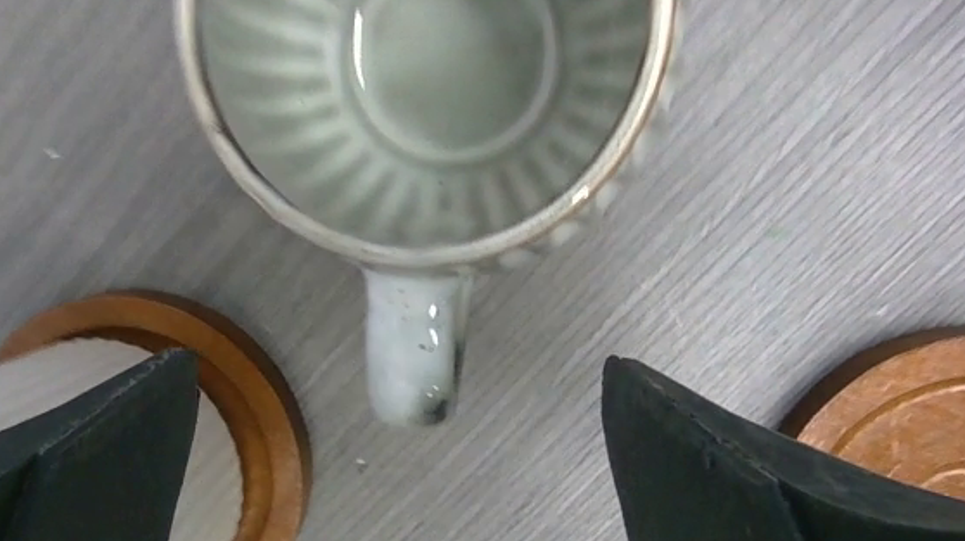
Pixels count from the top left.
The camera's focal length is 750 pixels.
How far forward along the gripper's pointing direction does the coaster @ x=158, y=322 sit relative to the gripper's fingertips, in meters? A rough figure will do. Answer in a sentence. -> It's 0.05 m.
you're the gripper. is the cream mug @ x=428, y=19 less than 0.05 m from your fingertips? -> no
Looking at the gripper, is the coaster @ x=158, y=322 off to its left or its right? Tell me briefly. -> Left!
